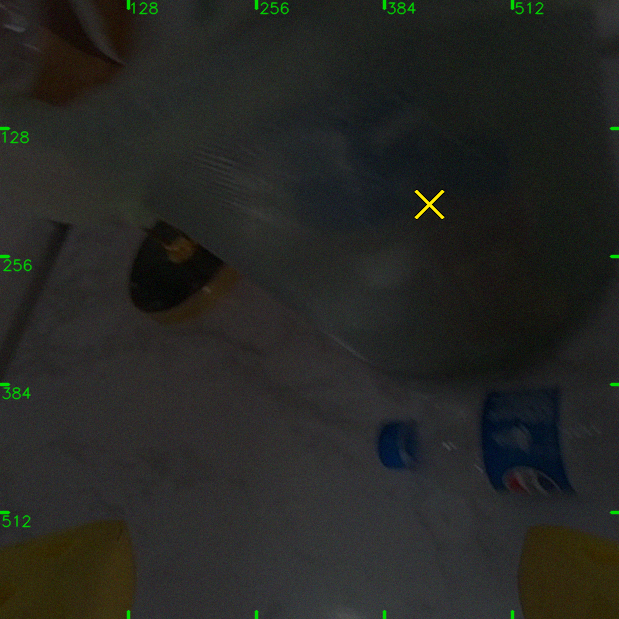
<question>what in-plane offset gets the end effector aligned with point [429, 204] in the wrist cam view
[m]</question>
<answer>Right by 0.039 m, up by 0.019 m.</answer>
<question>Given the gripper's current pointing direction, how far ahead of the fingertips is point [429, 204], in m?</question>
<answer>About 0.161 m.</answer>
